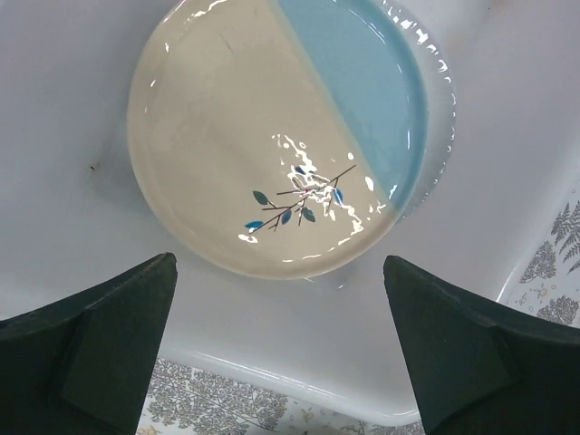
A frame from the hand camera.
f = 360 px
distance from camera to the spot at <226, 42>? ~0.23 m
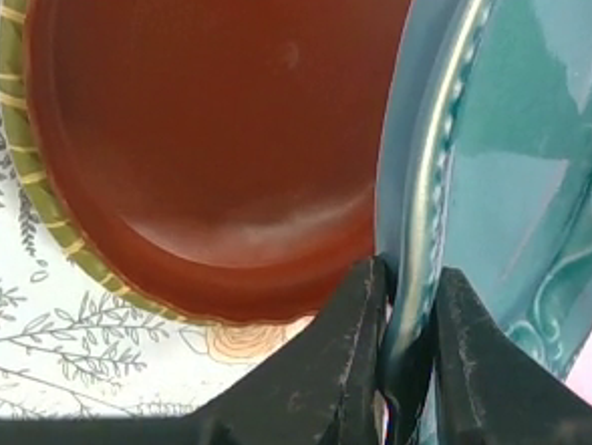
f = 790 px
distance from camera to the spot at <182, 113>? ~0.25 m
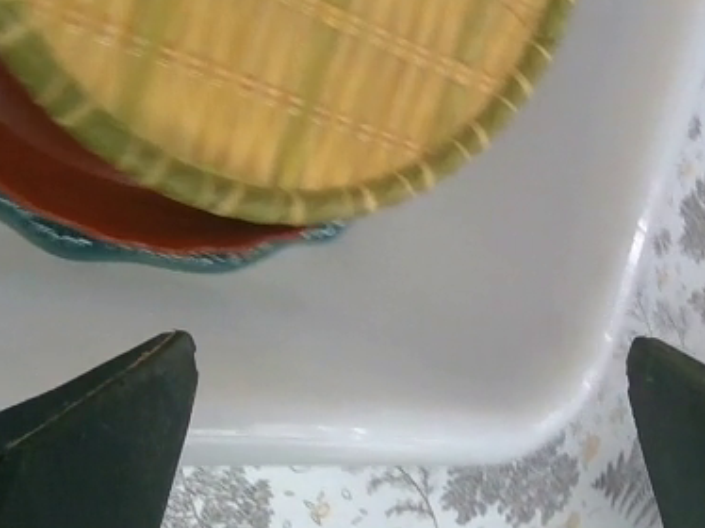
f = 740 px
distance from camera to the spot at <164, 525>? ~0.33 m
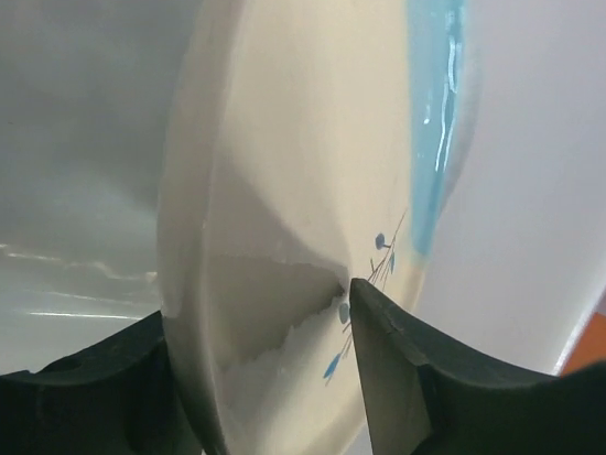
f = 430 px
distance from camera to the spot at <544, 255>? ~0.22 m
